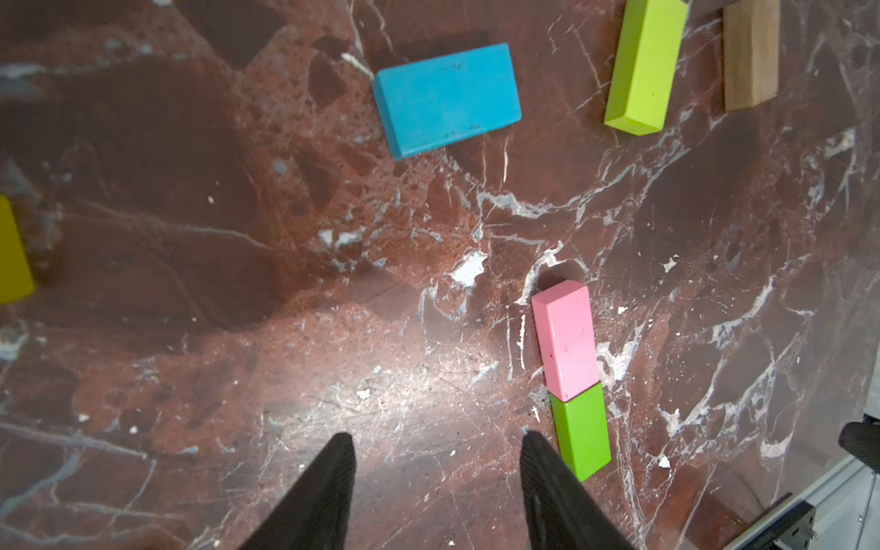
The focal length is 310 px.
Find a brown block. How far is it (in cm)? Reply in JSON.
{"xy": [747, 71], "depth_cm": 19.5}
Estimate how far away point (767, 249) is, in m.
0.260
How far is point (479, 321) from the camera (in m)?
0.168
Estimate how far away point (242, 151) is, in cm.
11.7
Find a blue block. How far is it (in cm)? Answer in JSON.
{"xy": [444, 100], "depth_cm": 12.7}
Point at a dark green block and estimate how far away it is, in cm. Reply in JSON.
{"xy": [579, 415], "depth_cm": 18.8}
